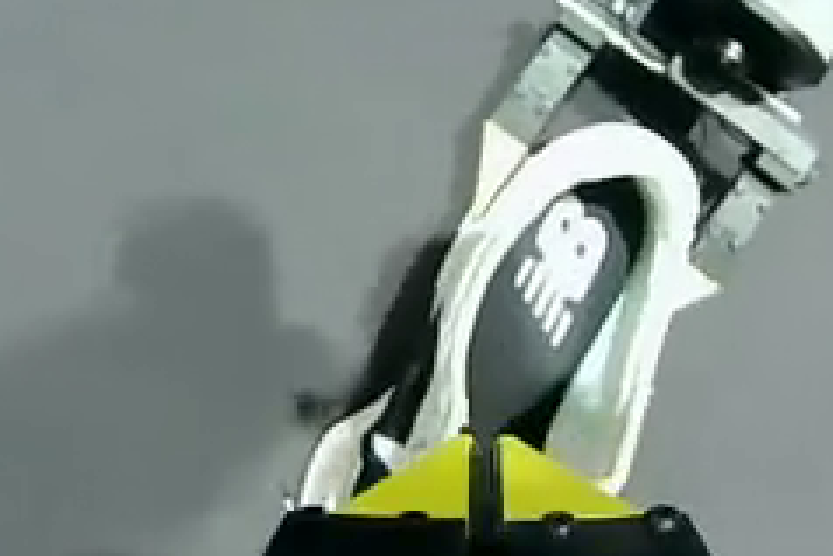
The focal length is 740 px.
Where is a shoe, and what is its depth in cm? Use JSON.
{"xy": [565, 281], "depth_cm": 31.0}
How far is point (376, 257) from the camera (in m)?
0.336
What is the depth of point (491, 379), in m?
0.300
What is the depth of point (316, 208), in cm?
33.4
